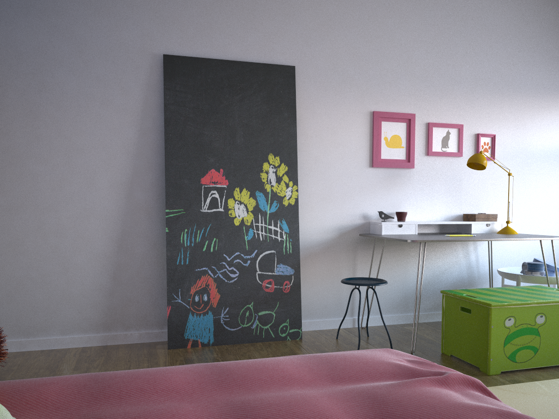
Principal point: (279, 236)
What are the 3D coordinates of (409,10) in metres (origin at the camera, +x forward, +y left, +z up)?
(3.87, -1.04, 1.81)

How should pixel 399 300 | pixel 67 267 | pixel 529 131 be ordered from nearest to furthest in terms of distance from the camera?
pixel 67 267 < pixel 399 300 < pixel 529 131

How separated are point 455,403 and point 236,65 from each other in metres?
2.90

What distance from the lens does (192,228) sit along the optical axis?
10.9 ft

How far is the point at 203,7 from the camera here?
342cm

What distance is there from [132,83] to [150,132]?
0.35m

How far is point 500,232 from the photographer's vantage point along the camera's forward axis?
388 centimetres

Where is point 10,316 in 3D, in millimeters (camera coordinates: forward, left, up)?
(3183, 1774, -531)

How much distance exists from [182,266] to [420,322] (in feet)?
6.72

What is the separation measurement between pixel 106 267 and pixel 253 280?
1.02 meters

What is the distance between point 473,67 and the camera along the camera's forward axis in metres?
4.07

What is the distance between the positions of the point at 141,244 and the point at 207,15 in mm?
1692

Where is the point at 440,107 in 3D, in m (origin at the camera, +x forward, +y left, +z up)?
(4.00, -1.33, 1.06)

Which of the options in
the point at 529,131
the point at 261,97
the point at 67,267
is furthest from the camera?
the point at 529,131

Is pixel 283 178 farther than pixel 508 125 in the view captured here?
No

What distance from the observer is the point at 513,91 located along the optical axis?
4.19 meters

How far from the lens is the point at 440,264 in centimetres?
408

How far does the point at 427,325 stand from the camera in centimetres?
394

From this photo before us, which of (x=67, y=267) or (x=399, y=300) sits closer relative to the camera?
(x=67, y=267)

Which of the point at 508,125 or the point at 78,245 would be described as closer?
the point at 78,245

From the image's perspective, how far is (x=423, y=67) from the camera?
12.9ft

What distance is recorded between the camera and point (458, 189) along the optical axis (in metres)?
4.09

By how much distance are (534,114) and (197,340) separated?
11.4ft
